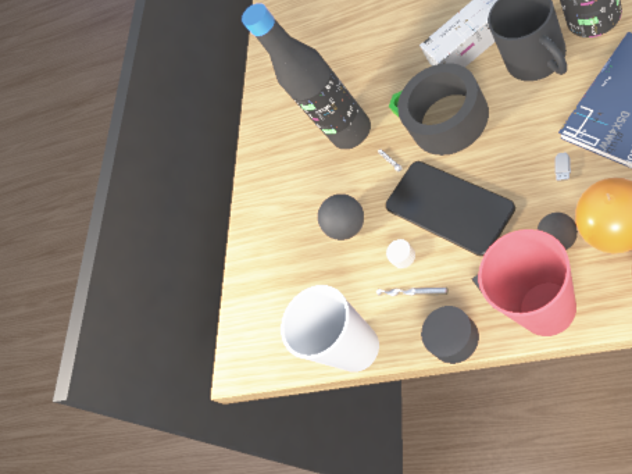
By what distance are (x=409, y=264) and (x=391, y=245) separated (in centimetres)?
3.1

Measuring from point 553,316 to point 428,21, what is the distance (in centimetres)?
50.5

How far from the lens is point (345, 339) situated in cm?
71.7

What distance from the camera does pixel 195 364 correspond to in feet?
3.470

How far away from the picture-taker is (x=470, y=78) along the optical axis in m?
0.832

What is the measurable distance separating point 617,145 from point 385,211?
0.287 metres

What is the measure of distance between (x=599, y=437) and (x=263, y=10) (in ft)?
3.780

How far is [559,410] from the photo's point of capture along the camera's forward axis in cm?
150.4

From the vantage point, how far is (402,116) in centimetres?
85.9

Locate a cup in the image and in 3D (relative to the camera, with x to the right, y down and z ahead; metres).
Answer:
(529, 281), at (0.225, 0.047, 0.719)

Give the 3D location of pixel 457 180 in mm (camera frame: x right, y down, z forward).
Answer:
(169, -68, 828)

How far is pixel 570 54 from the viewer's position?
833 mm

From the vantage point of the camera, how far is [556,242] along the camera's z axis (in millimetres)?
630

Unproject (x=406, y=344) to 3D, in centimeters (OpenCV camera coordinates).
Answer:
(10.1, 12.0, 78.2)

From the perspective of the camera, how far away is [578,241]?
28.70 inches
